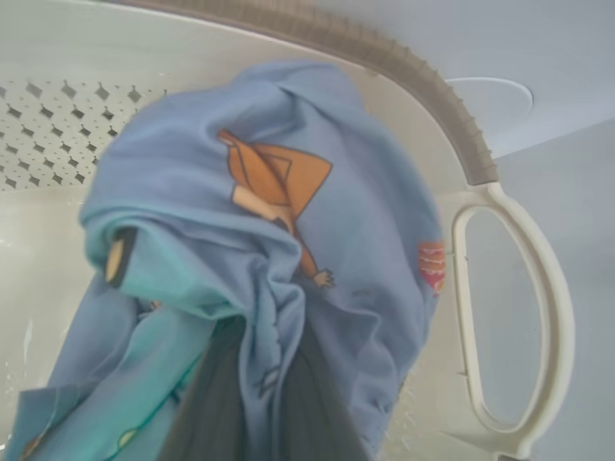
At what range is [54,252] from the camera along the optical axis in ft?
0.58

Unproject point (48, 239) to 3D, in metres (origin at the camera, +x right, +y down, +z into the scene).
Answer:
(-0.161, 0.006, 0.175)

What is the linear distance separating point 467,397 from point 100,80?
182mm

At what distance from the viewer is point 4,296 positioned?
16.1cm

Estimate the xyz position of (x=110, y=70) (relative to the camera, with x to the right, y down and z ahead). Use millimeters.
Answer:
(-67, -55, 97)

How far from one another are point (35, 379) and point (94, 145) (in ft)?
0.48

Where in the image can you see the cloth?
[278,211]

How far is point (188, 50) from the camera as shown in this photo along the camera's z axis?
0.320 ft

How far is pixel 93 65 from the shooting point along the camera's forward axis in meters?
0.09

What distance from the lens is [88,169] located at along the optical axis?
0.16m

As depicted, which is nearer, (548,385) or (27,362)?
(548,385)

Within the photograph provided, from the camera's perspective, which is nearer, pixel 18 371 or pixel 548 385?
pixel 548 385

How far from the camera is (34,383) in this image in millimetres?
165

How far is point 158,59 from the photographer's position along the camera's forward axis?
0.322ft

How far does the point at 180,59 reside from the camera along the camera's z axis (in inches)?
3.95

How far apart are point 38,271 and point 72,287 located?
0.072 ft

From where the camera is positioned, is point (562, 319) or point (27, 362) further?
point (27, 362)

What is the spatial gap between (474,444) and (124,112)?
0.629ft
